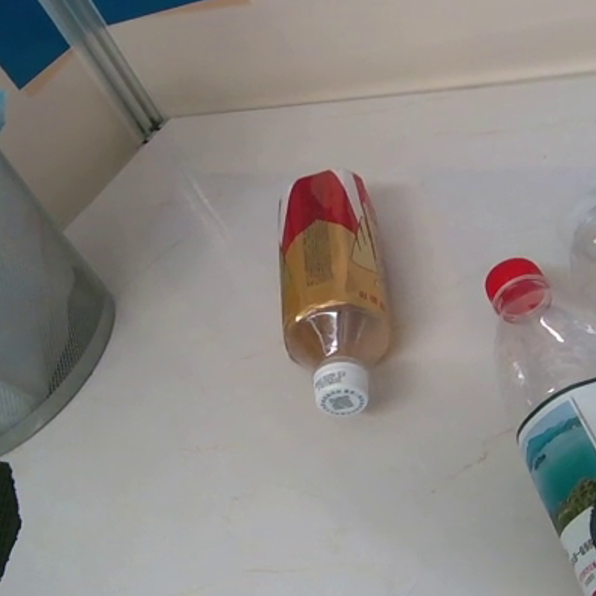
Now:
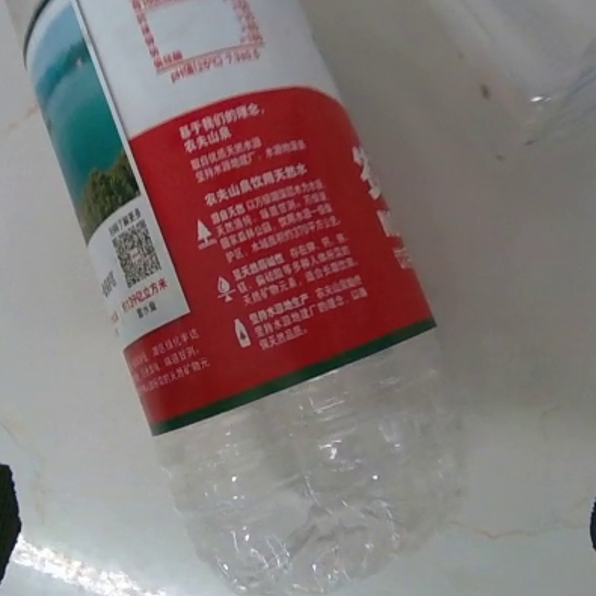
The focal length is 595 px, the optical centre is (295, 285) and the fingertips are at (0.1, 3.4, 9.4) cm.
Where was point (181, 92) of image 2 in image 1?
out of view
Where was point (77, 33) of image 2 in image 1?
[573, 413]
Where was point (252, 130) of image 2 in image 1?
out of view
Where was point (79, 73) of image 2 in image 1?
[573, 431]
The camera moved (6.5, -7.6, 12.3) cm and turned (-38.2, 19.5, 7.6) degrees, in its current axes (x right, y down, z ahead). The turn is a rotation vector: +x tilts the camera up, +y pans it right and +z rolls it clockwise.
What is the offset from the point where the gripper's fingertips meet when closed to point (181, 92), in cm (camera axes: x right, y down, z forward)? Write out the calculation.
Same point in image 1: out of view, so can't triangulate
Depth ≈ 11.1 cm
Right of the camera = (x − centre x) × depth / focal length = (181 − 295) × 11.1 / 595 = -2.1 cm
Down from the camera = (y − centre y) × depth / focal length = (92 − 285) × 11.1 / 595 = -3.6 cm
Offset = (right, down, depth) − fingertips = (-2.1, -3.6, 11.1) − (0.1, 3.4, 9.4) = (-2.2, -7.0, 1.7) cm
Is that point where the fingertips would close? no
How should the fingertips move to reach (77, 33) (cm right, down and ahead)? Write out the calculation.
Same point in image 1: (573, 413)
Lens distortion: small
Corrected for the turn = (573, 413) rotated by (38.2, -19.5, -7.6) degrees = (349, -28)
Parallax in x = 349 − 77 = 272 px
Pixels from centre = 349 − 295 = 54 px
Depth = (focal length × move right − pixels from centre × move ahead) / parallax = (595 × 6.5 − 54 × 12.3) / 272 = (3867.5 − 664.2) / 272 = 3203.3 / 272 = 11.8 cm
Right of the camera = (x − centre x) × depth / focal length = (77 − 295) × 11.8 / 595 = -4.3 cm
Down from the camera = (y − centre y) × depth / focal length = (33 − 285) × 11.8 / 595 = -5.0 cm
Offset = (right, down, depth) − fingertips = (-4.3, -5.0, 11.8) − (0.1, 3.4, 9.4) = (-4.4, -8.4, 2.4) cm
Is that point where the fingertips would close? no
